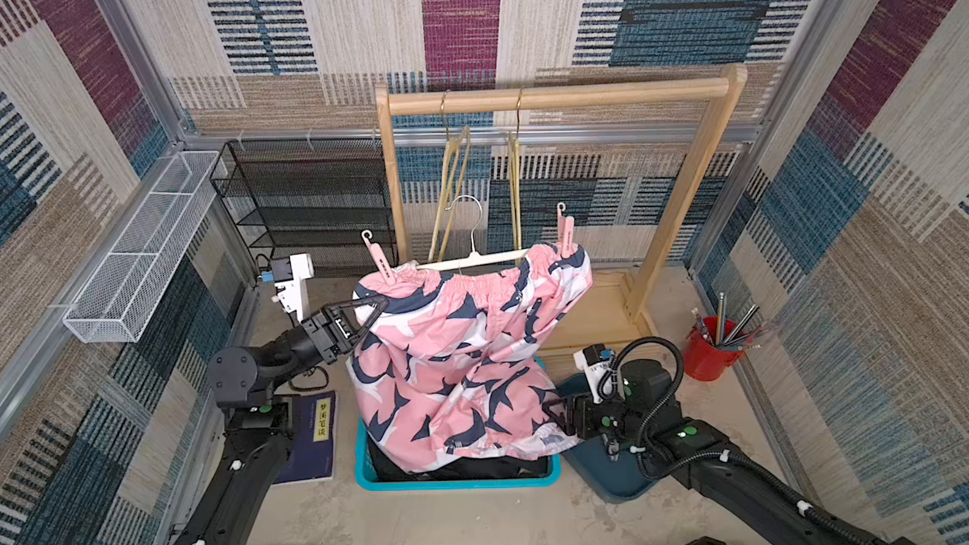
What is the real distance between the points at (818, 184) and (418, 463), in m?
0.865
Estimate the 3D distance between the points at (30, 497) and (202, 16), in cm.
78.2
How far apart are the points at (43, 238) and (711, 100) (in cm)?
97.3
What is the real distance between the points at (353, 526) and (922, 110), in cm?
108.4
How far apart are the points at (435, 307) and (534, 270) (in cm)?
15.1
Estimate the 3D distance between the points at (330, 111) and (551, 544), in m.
0.916
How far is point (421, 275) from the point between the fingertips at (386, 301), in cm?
5.9
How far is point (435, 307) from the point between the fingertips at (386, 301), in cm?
6.6
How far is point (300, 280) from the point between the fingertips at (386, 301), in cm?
11.2
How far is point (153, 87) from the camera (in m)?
0.851
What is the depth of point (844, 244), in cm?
78.4
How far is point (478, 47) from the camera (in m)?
0.839
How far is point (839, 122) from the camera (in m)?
0.787
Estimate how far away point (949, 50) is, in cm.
61.1
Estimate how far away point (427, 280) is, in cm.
62.0
